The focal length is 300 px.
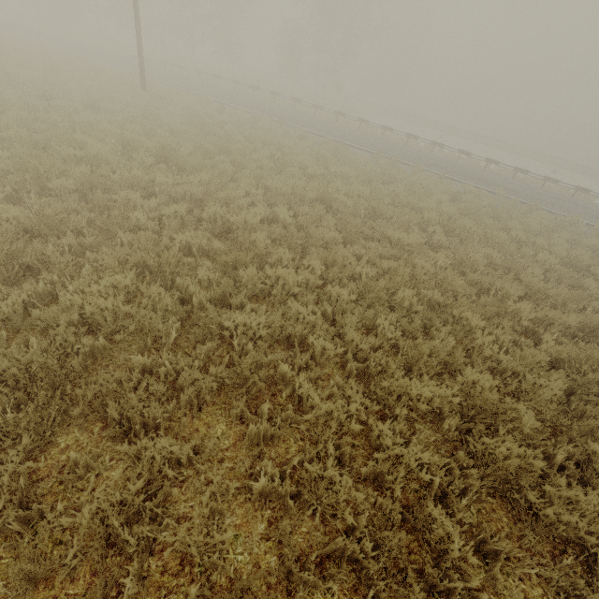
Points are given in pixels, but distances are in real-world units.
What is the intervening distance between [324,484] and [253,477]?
28.9 inches

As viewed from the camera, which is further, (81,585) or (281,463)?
(281,463)

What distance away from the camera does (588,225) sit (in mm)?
15320

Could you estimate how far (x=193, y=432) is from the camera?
11.1 ft

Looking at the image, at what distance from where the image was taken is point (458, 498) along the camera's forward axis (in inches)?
122

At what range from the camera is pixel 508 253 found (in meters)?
9.43

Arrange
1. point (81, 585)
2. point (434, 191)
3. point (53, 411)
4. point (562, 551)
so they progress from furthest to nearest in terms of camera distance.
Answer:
point (434, 191) > point (562, 551) > point (53, 411) > point (81, 585)

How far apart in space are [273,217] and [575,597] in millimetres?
7920

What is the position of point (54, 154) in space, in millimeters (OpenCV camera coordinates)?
(-6225, -3678, 7617)

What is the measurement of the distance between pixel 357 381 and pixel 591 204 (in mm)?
25271

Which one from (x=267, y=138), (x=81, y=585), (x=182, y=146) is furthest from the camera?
(x=267, y=138)

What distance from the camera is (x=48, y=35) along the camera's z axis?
27703mm

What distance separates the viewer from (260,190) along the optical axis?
8617 mm

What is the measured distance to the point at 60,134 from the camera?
9.03 m

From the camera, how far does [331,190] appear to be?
30.8 feet

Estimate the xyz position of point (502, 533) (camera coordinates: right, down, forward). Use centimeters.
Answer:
(204, 236, 301)

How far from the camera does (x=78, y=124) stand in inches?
397

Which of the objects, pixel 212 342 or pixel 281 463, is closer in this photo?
pixel 281 463

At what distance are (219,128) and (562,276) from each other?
13551mm

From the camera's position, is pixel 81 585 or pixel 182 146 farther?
pixel 182 146

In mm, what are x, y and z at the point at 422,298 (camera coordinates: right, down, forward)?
(2559, -29, 6227)
